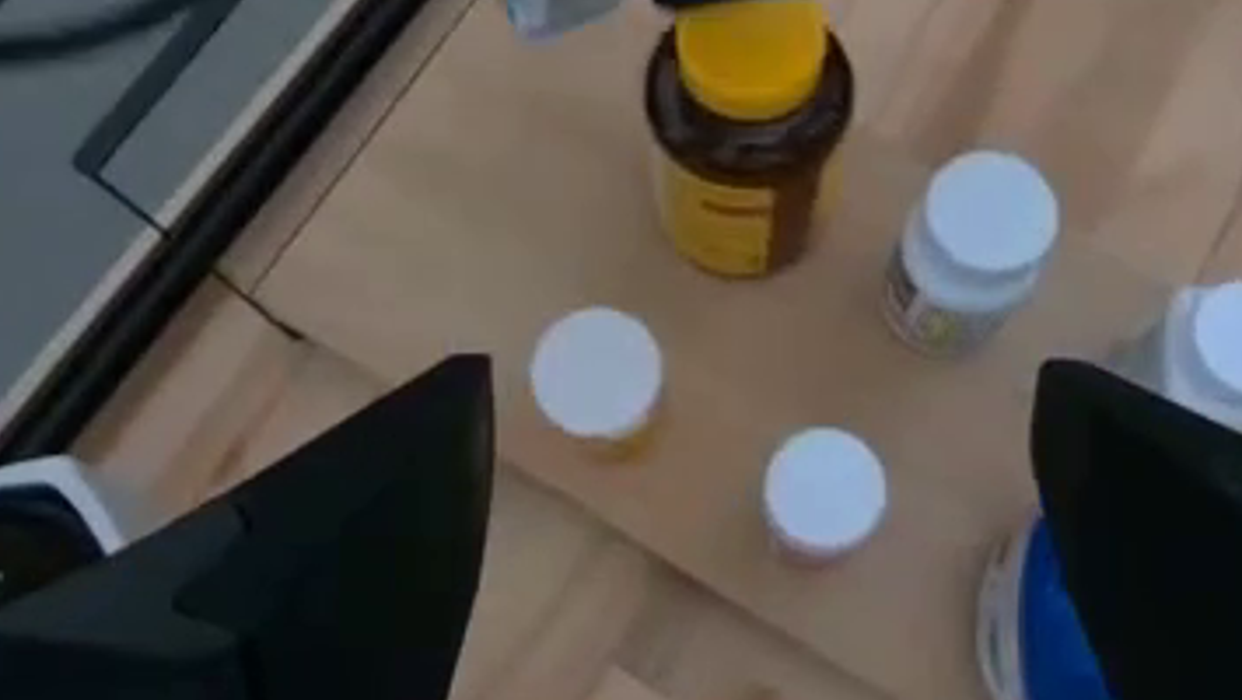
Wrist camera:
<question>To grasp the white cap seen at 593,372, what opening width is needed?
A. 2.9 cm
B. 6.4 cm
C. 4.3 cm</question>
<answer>C</answer>
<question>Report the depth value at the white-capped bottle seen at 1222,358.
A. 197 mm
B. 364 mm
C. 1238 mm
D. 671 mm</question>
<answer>B</answer>
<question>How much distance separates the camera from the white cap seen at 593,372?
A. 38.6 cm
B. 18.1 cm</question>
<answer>A</answer>
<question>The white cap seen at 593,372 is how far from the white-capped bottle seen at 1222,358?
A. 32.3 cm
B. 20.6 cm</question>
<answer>B</answer>
